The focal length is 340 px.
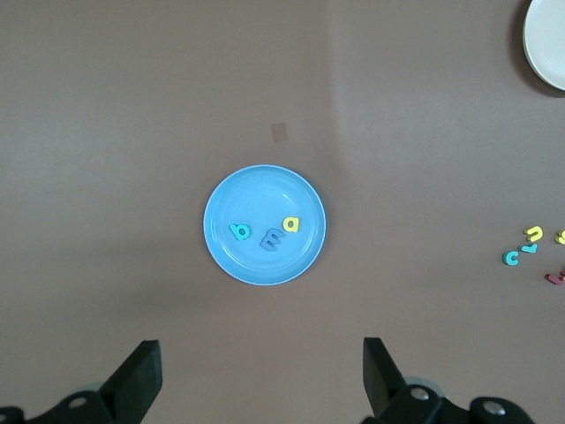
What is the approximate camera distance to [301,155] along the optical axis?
0.57 metres

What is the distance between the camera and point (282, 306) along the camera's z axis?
23.40 inches

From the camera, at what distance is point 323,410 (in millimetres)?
618

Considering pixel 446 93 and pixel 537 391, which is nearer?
pixel 446 93

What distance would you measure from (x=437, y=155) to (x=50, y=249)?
67.2 cm

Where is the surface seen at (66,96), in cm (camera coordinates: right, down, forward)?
(-35.3, -19.2, 54.7)

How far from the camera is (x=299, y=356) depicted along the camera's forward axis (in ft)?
1.99

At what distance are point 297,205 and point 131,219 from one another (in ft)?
0.91

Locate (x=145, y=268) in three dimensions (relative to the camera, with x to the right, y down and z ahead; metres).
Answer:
(-0.239, 0.089, 0.581)

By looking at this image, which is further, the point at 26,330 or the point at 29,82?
the point at 26,330

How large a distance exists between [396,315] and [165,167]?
18.58 inches

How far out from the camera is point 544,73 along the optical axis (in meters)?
0.55

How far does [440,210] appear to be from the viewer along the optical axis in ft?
1.92

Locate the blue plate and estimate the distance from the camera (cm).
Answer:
(231, 194), 56.3 cm

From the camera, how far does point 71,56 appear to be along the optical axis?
54.0cm

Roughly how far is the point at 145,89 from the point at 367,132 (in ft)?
1.21

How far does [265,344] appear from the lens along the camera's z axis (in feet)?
1.97
